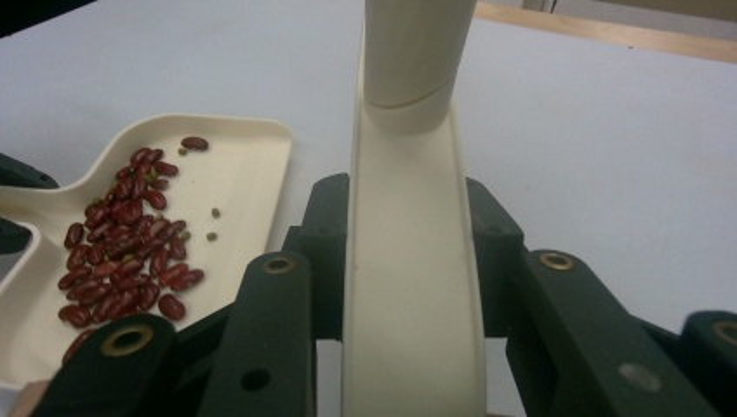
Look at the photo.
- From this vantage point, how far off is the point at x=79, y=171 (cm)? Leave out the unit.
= 27
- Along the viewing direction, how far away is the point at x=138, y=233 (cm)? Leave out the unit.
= 20
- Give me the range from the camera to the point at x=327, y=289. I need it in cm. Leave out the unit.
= 8
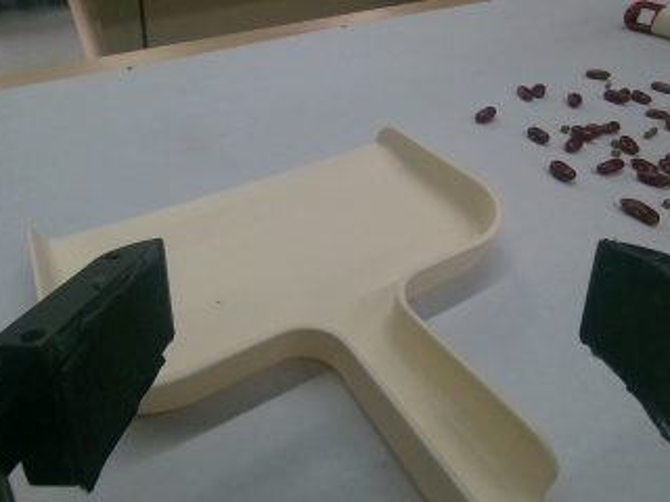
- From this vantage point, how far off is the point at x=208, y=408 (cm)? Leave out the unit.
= 14
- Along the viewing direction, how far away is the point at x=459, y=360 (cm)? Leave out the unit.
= 14
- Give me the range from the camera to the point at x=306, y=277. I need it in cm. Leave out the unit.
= 18
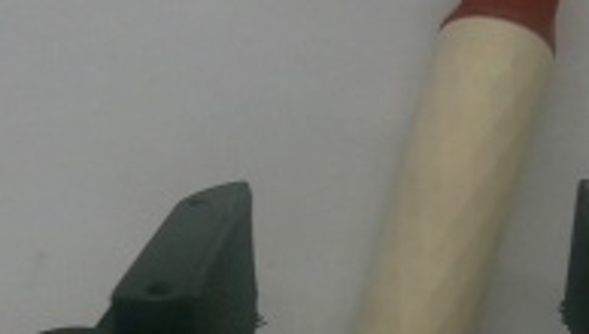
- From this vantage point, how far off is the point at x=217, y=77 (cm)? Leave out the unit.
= 16
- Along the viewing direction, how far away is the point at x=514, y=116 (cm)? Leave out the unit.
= 13
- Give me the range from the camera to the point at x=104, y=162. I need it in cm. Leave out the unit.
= 16
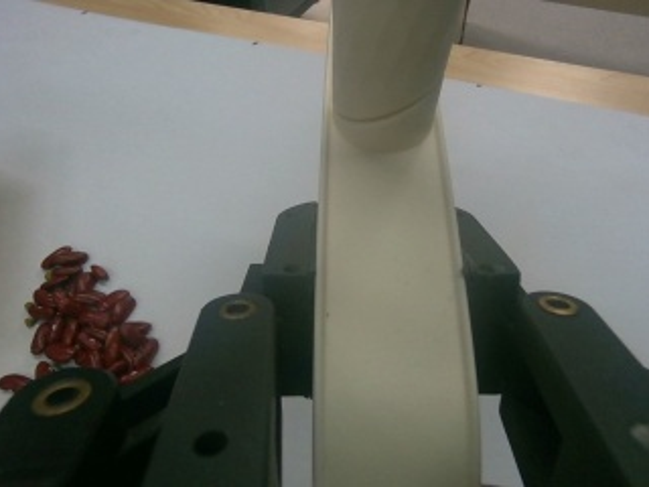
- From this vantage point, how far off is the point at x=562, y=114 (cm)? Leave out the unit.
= 32
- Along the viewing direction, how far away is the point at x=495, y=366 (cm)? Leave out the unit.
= 8
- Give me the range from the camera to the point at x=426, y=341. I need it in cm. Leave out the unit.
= 7
